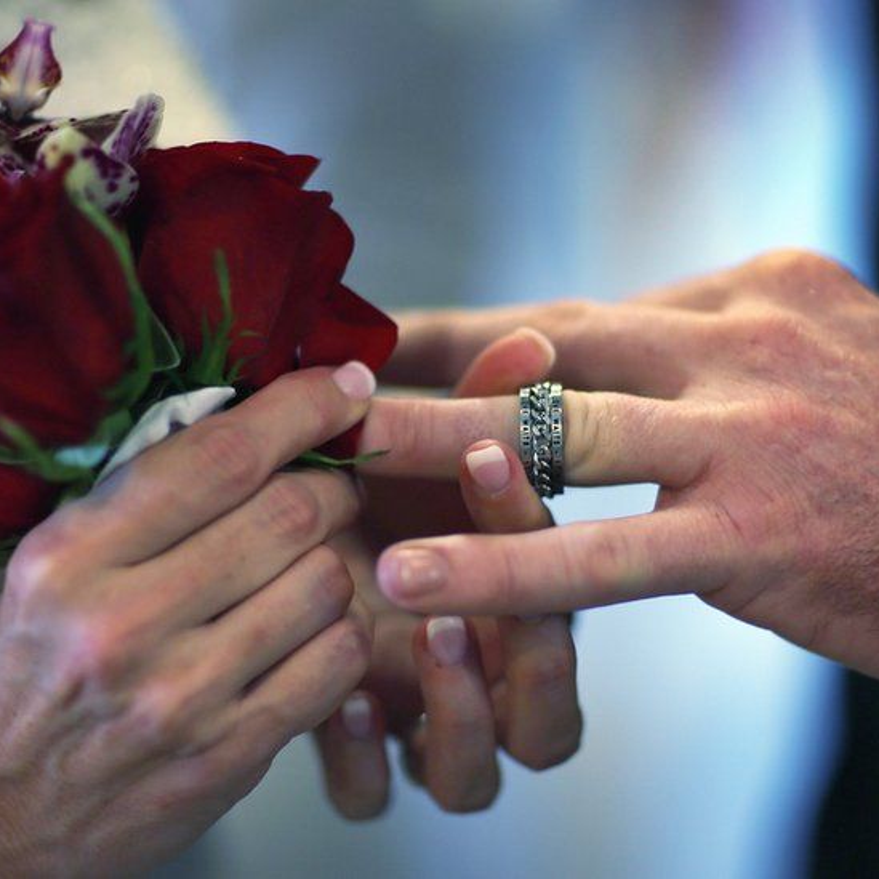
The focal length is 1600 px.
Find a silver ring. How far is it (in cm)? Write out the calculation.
Position in the image: (543, 436)
Edge pixels: (540, 381), (546, 497)
Size in the image = √((546 - 540)² + (497 - 381)²) = 116 px
True size ≈ 2.2 cm
Depth = focal length × true size / size in the image = 1600 × 2.2 / 116 = 30.3 cm
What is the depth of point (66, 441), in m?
0.241
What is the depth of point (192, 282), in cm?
25.4
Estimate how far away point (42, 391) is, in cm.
23.4
